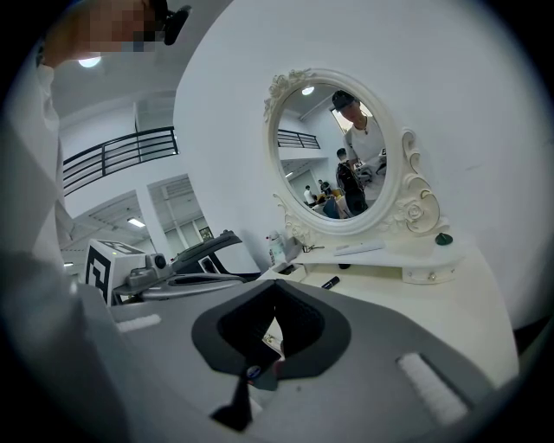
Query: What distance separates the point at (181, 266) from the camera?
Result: 65.2 centimetres.
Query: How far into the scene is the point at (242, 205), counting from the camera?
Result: 100.8 centimetres.
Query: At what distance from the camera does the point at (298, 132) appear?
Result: 51.2 centimetres.
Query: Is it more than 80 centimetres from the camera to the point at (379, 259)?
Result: No.
